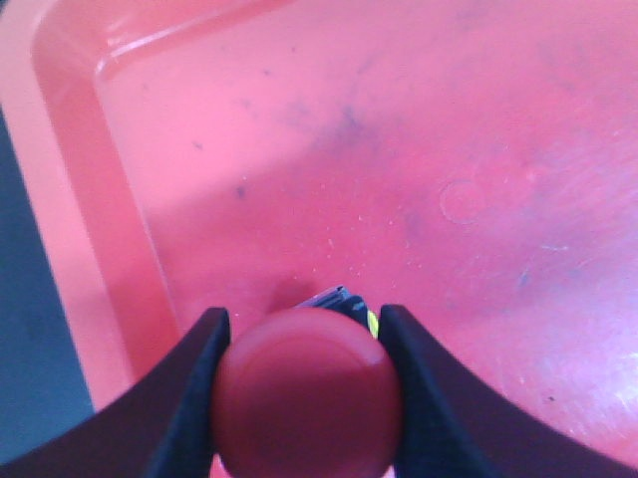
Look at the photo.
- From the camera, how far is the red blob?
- 0.096 m
